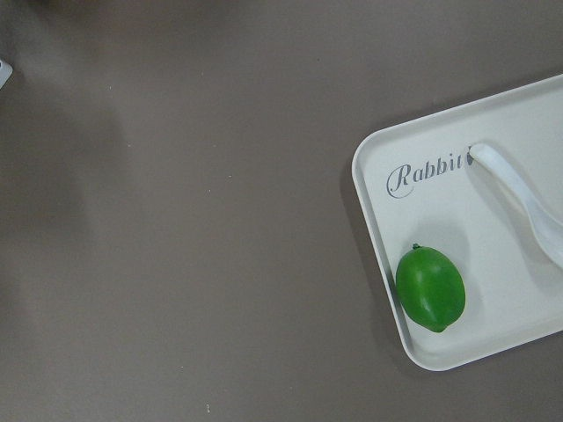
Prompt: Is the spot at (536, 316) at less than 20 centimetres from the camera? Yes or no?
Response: No.

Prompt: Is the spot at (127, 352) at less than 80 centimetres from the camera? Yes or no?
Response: Yes.

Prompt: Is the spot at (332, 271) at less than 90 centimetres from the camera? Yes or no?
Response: Yes.

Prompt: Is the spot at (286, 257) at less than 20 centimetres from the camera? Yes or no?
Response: No.

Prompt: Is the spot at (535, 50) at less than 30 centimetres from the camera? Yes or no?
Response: No.

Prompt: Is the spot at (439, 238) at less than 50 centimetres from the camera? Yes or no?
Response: Yes.

